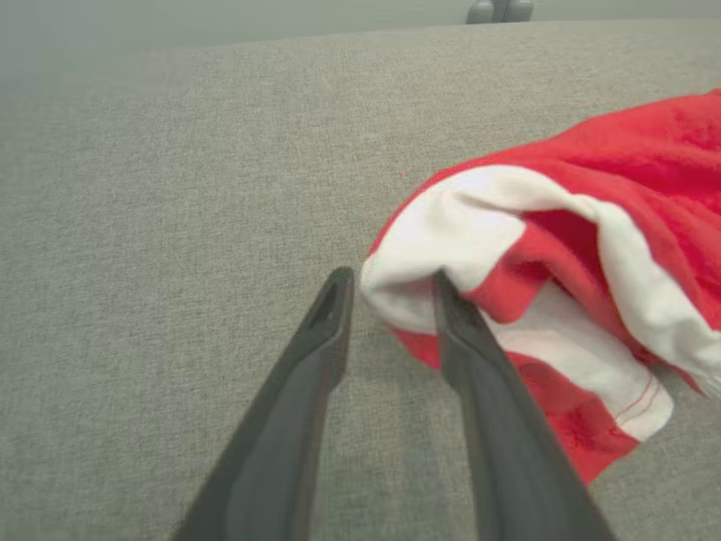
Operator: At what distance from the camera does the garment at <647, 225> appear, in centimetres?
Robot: 9cm, roughly.
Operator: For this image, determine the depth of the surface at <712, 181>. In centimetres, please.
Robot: Looks like 12cm.
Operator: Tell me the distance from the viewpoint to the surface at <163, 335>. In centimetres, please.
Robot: I'd estimate 17cm.
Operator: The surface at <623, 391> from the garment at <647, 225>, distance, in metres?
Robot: 0.07m
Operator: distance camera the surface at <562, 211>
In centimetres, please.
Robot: Approximately 9cm.
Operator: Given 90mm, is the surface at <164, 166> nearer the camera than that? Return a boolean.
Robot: false
